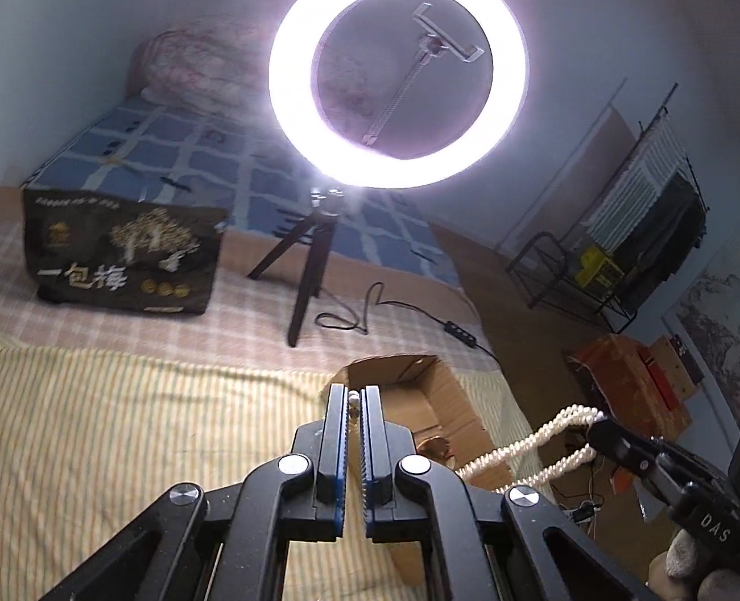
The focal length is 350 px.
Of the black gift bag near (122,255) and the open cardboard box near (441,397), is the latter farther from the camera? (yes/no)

Yes.

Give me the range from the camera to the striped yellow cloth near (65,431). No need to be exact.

Around 22 centimeters.

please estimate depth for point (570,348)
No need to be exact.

Around 185 centimeters.

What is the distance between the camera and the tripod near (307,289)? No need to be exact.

Around 44 centimeters.

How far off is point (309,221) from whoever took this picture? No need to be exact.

Around 42 centimeters.

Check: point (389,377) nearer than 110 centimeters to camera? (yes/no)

Yes.

